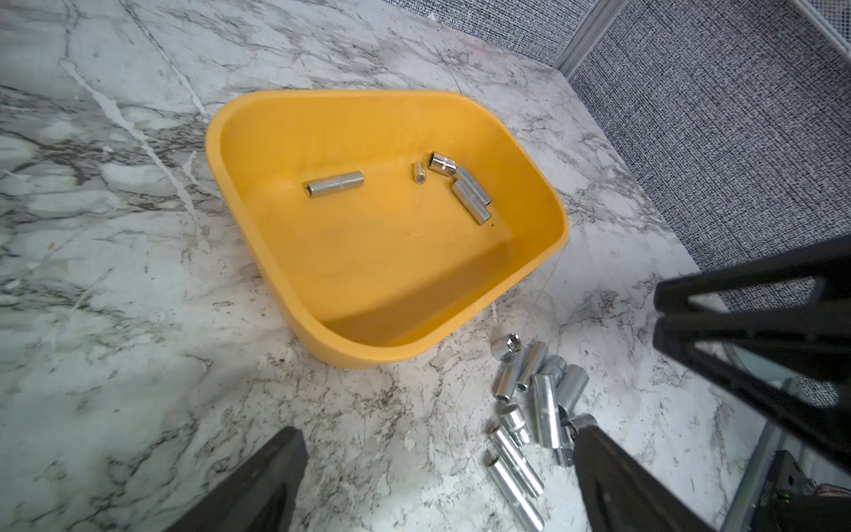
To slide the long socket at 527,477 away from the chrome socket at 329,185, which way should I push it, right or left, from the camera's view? right
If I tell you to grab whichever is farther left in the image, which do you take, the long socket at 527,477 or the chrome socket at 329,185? the chrome socket
